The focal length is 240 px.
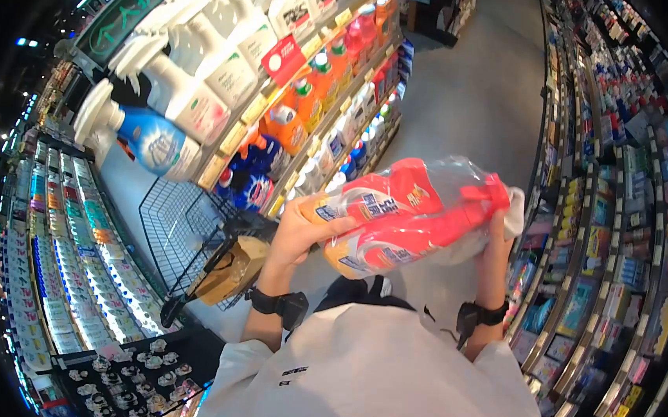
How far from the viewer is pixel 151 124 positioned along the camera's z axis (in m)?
0.286

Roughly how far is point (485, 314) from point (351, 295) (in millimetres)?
427

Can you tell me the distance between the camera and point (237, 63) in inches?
13.98

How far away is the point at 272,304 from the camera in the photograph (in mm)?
350

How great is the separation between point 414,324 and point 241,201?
0.552m

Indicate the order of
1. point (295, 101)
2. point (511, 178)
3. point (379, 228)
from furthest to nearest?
point (511, 178), point (295, 101), point (379, 228)

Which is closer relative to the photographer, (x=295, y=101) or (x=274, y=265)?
(x=274, y=265)

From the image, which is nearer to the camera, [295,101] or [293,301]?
[293,301]

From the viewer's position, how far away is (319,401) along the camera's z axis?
193 millimetres

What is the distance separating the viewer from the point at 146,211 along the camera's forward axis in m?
0.936

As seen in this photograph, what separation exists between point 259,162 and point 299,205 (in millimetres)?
369

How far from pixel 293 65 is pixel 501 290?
59.5 centimetres

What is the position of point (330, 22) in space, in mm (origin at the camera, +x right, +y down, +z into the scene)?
(-14, -460, 464)

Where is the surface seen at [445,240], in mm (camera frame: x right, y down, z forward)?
(148, 42, 296)

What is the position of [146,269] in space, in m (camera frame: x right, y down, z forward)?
(-1.708, 0.537, 1.642)

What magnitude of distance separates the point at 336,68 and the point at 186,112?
0.495m

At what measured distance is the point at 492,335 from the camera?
308mm

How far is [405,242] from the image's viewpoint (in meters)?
0.306

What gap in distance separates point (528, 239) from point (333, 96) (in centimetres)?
142.4

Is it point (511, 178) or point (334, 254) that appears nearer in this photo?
point (334, 254)

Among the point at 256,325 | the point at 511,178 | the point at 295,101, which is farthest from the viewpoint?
the point at 511,178

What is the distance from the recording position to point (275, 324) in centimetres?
35.9

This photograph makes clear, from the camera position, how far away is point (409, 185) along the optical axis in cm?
28.0
